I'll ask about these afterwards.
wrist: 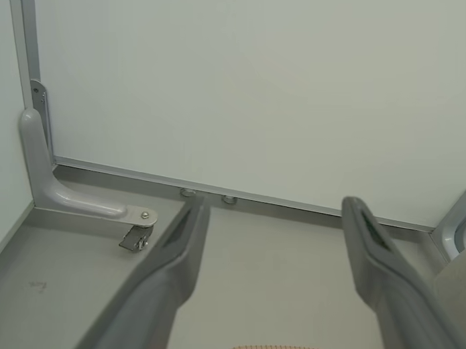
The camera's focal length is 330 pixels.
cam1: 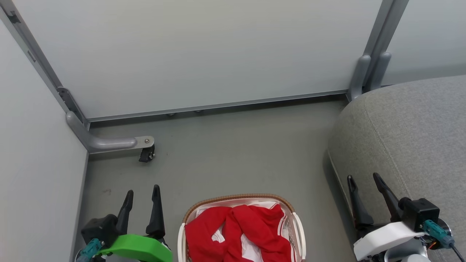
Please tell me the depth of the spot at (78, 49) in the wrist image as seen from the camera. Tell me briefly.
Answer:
The camera is 22.7 inches from the spot at (78, 49) in the wrist image.
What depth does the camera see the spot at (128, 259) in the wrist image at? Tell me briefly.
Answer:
About 25.2 inches.
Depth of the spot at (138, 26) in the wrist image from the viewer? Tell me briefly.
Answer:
Somewhere near 21.8 inches.
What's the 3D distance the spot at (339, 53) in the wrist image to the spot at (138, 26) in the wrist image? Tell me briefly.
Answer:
Around 13.5 inches, point to point.
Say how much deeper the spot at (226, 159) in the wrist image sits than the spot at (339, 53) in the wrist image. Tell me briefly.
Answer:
Estimated 5.3 inches.
